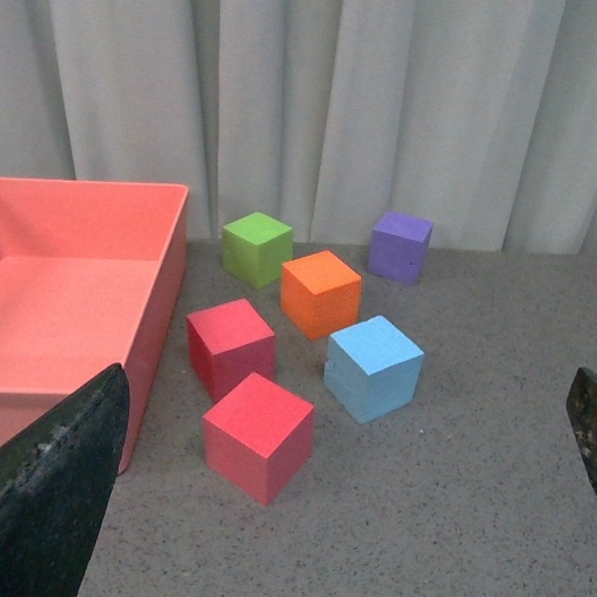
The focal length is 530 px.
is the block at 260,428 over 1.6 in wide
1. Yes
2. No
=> 1
